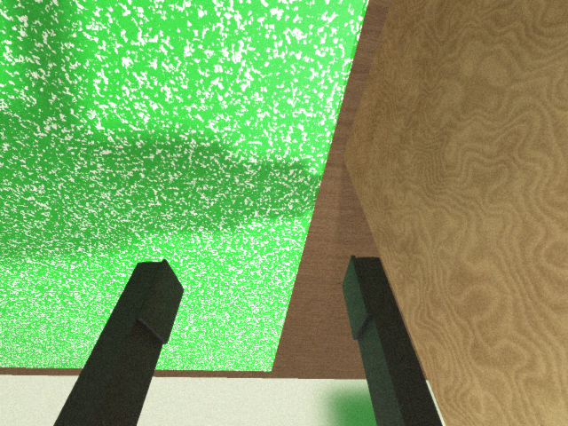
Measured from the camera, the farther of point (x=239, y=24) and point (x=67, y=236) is point (x=67, y=236).
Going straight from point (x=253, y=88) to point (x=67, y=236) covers 17 centimeters.
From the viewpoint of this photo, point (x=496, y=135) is 33 centimeters away.
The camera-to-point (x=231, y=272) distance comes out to 20 centimeters.
